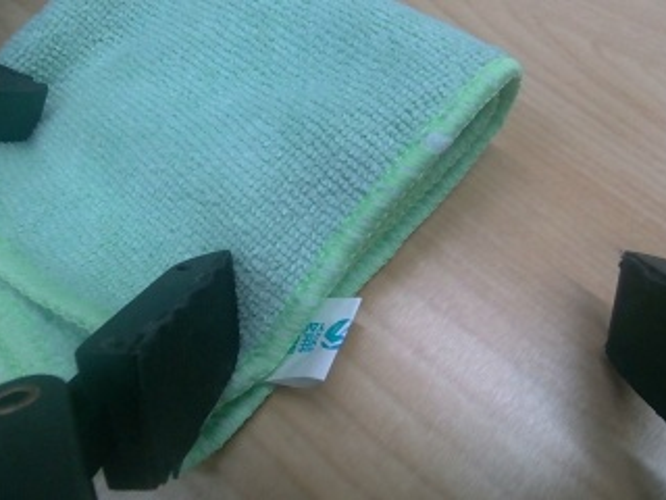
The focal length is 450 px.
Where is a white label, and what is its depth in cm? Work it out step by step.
Pixel: (319, 344)
Endpoints: (291, 385), (356, 296)
Apparent span = sqrt((356 - 291)^2 + (385 - 296)^2) = 110 px
True span: about 2.3 cm
Depth = focal length * true span / apparent span = 450 * 2.3 / 110 = 9.4 cm
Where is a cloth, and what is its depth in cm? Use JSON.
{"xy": [213, 134], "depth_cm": 9.9}
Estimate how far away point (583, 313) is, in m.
0.103
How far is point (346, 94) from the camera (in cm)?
9.3
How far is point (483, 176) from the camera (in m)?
0.121
